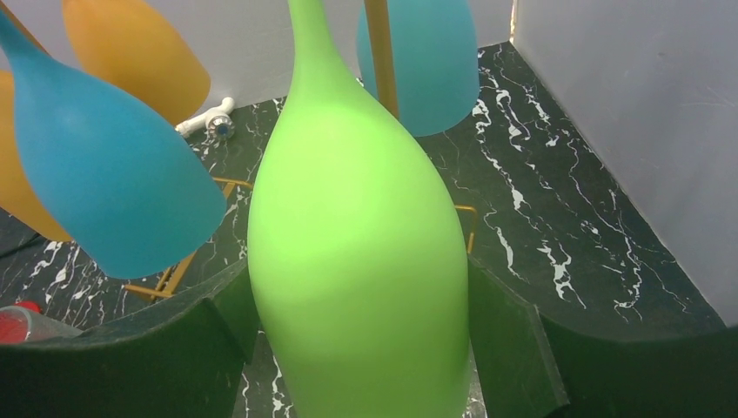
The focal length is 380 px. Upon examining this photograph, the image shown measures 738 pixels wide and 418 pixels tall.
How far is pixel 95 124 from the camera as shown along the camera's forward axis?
178 mm

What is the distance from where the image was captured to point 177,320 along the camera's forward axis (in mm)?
79

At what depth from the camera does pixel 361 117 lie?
0.10 metres

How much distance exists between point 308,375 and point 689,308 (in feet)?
1.25

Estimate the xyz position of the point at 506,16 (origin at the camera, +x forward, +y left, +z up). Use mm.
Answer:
(577, -210, 303)

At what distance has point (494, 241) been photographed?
15.89 inches

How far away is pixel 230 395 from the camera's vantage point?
101 mm

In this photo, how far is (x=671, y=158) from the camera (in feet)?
1.10

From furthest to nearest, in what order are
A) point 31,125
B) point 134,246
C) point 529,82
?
point 529,82 → point 134,246 → point 31,125

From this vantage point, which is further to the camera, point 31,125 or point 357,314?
point 31,125

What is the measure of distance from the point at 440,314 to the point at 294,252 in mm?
44

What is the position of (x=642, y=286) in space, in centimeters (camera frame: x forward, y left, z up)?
(35.1, -25.7, -7.0)

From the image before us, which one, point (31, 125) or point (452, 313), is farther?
point (31, 125)

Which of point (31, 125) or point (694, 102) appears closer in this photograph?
point (31, 125)

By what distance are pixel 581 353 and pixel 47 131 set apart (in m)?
0.23

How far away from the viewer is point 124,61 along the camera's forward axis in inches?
10.95

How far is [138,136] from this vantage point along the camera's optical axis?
0.620ft

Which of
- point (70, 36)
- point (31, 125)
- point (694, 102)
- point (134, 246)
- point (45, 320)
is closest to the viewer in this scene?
point (31, 125)

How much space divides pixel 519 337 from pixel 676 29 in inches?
13.81

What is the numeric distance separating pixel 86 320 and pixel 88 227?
31.6 centimetres

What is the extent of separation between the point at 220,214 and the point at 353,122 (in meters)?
0.17

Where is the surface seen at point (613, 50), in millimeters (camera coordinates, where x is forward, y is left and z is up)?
(378, -247, 165)

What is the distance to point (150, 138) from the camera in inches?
7.60
